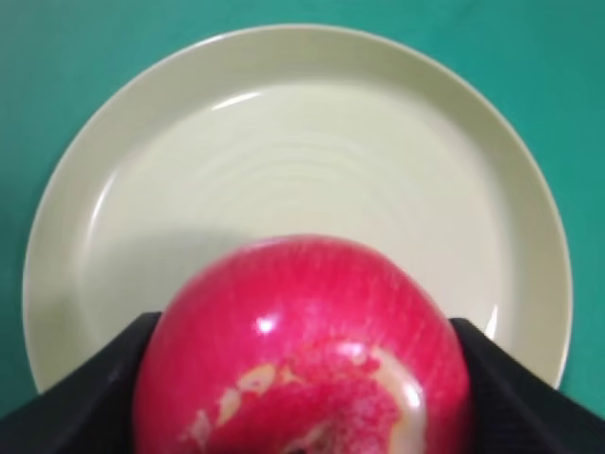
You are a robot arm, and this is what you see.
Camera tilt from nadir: 11°
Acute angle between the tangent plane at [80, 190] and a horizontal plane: 34°
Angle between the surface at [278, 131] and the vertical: 90°
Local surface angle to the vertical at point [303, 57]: 55°
